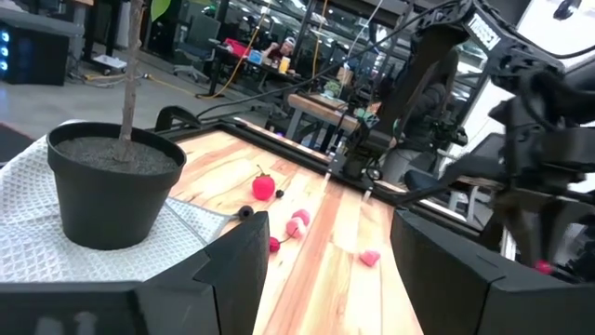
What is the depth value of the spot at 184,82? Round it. approximately 453 cm
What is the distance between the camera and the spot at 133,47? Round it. approximately 26 cm
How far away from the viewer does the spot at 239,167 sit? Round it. approximately 62 cm
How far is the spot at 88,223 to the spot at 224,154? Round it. approximately 38 cm
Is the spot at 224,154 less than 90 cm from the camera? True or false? true
